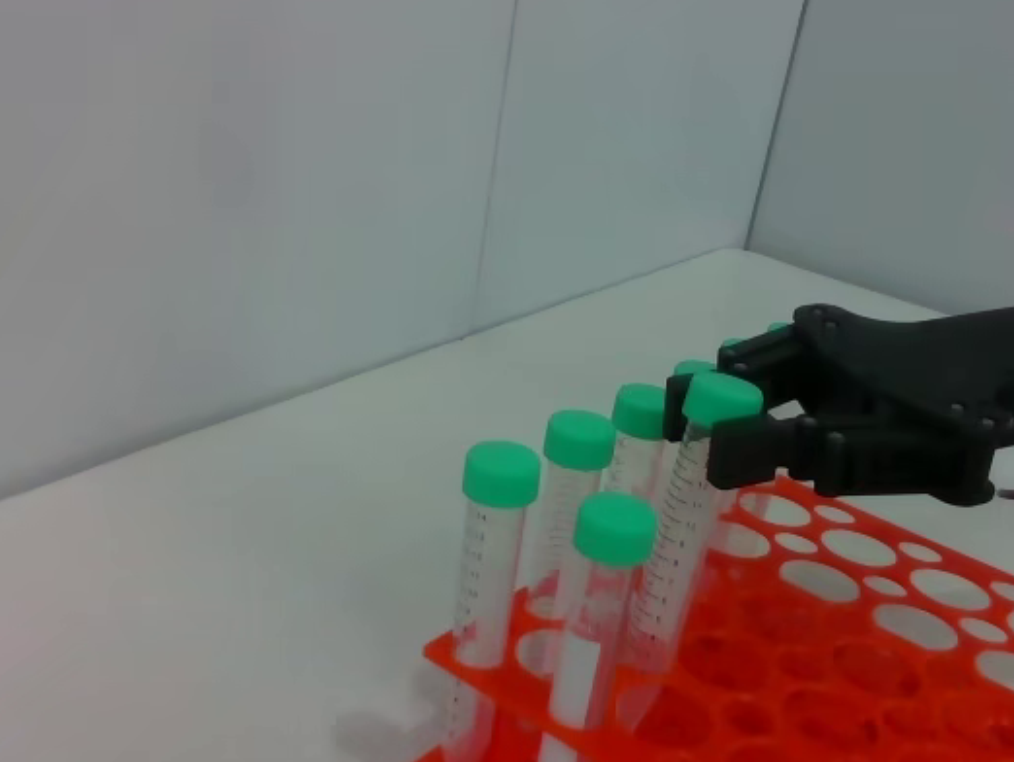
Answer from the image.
Quick one: is the green cap located at (500, 469) under 1.8 in wide? Answer yes or no. -> yes
Estimate how far from the lens the green cap located at (500, 469) is. -> Somewhere near 12.0 in.
